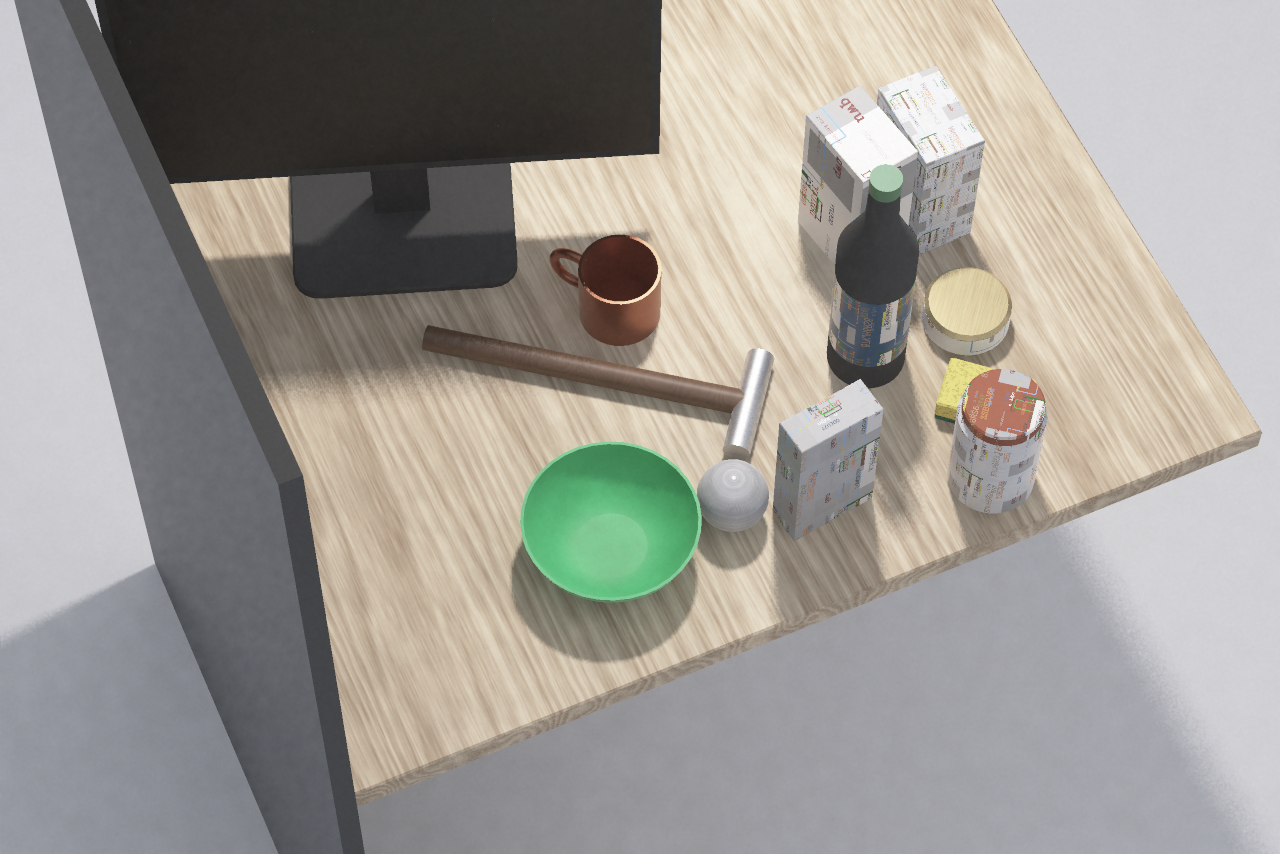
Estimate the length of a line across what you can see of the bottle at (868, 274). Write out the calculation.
Real size ≈ 7.6 cm
Edge pixels: (834, 270), (915, 280)
Size in pixels = sqrt((915 - 834)^2 + (280 - 270)^2) = 82 px
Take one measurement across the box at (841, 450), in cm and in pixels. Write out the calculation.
Real size ≈ 11.7 cm
Edge pixels: (774, 488), (880, 430)
Size in pixels = sqrt((880 - 774)^2 + (488 - 430)^2) = 121 px
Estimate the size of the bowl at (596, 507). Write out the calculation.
Real size ≈ 16.0 cm
Edge pixels: (551, 461), (670, 581)
Size in pixels = sqrt((670 - 551)^2 + (581 - 461)^2) = 169 px
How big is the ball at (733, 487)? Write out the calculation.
Real size ≈ 6.7 cm
Edge pixels: (733, 459), (733, 531)
Size in pixels = 531 - 459 = 72 px
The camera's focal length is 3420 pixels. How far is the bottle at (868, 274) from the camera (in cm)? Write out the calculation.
Depth = focal length * real size / size in pixels = 3420 * 7.6 / 82 = 317.0 cm
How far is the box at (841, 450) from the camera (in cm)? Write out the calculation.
Depth = focal length * real size / size in pixels = 3420 * 11.7 / 121 = 330.7 cm
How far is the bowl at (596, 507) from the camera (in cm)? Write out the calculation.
Depth = focal length * real size / size in pixels = 3420 * 16.0 / 169 = 323.8 cm
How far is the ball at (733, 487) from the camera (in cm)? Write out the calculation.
Depth = focal length * real size / size in pixels = 3420 * 6.7 / 72 = 318.2 cm
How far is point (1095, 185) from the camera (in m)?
3.415
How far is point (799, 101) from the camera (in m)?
3.465
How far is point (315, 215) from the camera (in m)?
3.380
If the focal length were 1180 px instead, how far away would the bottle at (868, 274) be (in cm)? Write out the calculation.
Depth = focal length * real size / size in pixels = 1180 * 7.6 / 82 = 109.4 cm
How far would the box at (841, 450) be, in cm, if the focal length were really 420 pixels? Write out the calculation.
Depth = focal length * real size / size in pixels = 420 * 11.7 / 121 = 40.6 cm
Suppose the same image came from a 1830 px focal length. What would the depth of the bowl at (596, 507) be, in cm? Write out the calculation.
Depth = focal length * real size / size in pixels = 1830 * 16.0 / 169 = 173.3 cm
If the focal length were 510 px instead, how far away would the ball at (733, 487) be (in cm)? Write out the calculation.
Depth = focal length * real size / size in pixels = 510 * 6.7 / 72 = 47.5 cm
